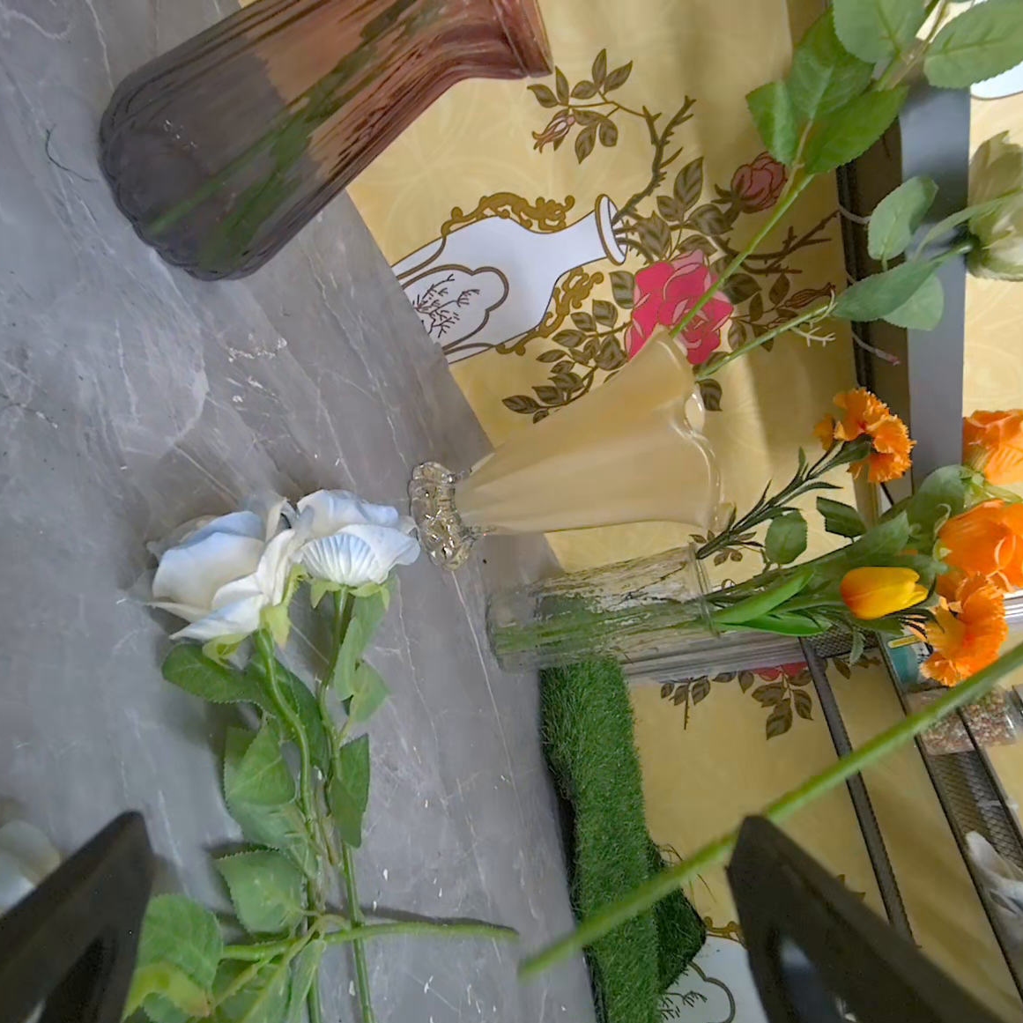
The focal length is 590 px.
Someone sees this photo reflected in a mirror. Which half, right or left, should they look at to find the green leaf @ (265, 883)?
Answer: right
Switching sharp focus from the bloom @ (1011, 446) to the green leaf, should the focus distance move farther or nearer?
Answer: nearer
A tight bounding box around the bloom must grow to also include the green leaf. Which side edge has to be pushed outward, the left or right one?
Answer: left
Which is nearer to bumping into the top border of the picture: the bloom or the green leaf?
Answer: the bloom
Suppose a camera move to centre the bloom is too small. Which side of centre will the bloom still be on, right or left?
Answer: right
